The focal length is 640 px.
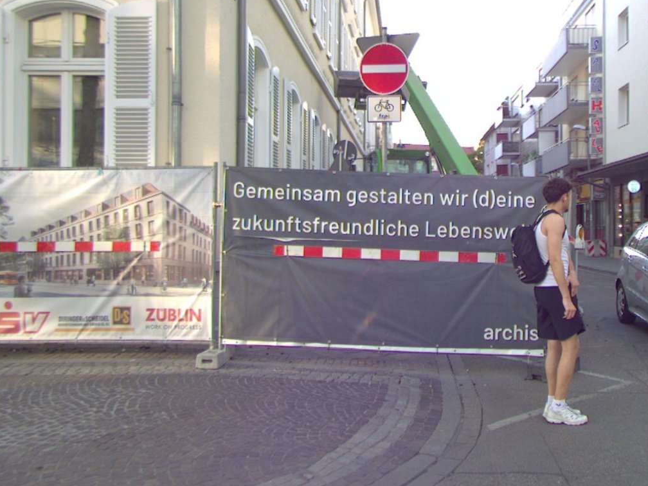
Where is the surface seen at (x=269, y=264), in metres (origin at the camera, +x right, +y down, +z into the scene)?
(-0.56, 0.21, 6.75)

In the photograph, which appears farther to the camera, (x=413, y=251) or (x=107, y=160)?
(x=107, y=160)

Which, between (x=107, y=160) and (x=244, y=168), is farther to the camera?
(x=244, y=168)

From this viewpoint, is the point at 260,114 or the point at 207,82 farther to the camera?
the point at 260,114

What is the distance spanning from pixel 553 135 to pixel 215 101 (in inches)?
1360

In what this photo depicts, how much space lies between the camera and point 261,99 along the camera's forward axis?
999 centimetres

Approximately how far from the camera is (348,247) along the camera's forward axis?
6.57m

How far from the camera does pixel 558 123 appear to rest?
37.9 m

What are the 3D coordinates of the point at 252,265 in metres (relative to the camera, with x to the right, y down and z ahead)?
(-0.72, 0.22, 6.76)

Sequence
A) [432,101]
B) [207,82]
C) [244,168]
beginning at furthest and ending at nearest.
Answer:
[432,101]
[244,168]
[207,82]

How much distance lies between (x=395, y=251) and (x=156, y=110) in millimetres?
3192

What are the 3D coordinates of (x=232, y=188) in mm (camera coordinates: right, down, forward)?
(-926, -546, 6740)

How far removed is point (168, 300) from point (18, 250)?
1.66 m

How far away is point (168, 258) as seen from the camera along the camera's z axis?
691 cm

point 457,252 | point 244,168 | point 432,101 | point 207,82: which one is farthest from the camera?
point 432,101

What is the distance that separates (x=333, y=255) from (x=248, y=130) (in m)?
2.58

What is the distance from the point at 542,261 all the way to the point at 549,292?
25 cm

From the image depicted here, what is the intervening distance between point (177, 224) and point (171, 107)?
4.67ft

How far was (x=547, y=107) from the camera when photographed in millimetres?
34868

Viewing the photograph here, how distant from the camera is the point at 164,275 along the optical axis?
692 cm

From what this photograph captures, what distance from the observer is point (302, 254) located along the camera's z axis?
664cm

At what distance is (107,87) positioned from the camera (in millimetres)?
7587

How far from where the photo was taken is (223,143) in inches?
296
